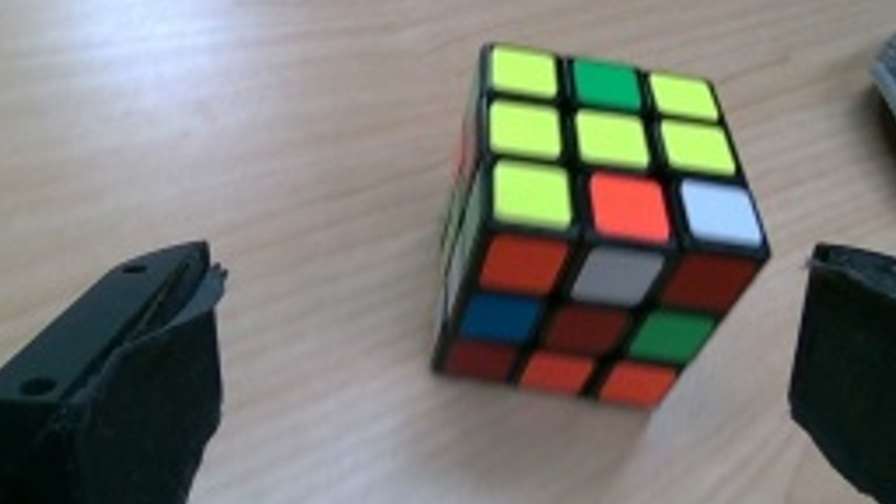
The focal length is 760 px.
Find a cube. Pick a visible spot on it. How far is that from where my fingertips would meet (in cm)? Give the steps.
Where the fingertips would meet: pixel (498, 316), depth ≈ 11.2 cm
Cube: pixel (589, 222), depth ≈ 13.9 cm
Forward = object depth - fingertip depth = 13.9 - 11.2 = 2.7 cm
Right of the fingertips ≈ 1.9 cm
Down from the fingertips ≈ -1.6 cm
Distance = √(forward² + right² + down²) = √(2.7² + 1.9² + (-1.6)²) = 3.7 cm
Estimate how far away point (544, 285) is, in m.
0.148
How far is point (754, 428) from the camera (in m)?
0.183
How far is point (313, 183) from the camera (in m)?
0.212
